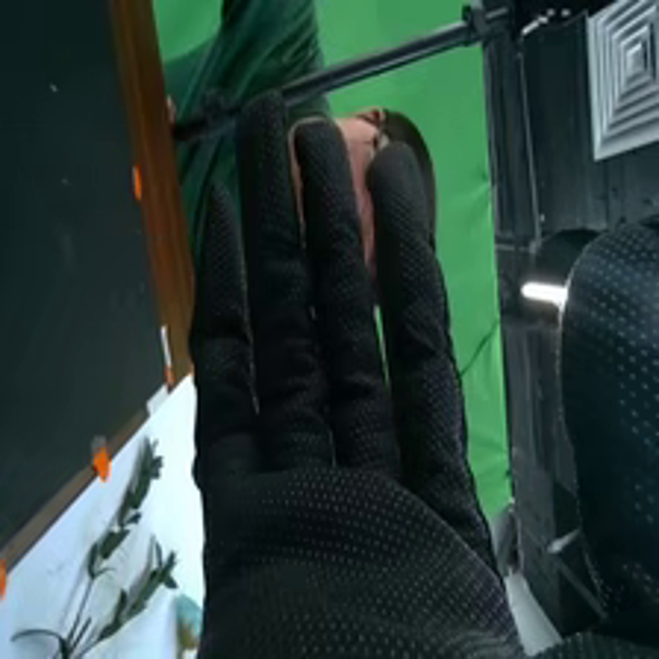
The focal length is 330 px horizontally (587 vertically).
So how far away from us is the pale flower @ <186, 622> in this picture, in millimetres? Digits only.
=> 283
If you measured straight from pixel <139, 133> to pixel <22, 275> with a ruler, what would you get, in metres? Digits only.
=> 0.194
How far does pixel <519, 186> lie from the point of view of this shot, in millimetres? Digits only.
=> 2390
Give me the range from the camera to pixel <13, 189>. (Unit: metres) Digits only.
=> 0.176
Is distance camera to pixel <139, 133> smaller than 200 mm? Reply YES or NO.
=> NO
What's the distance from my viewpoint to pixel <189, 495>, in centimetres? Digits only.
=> 34.4
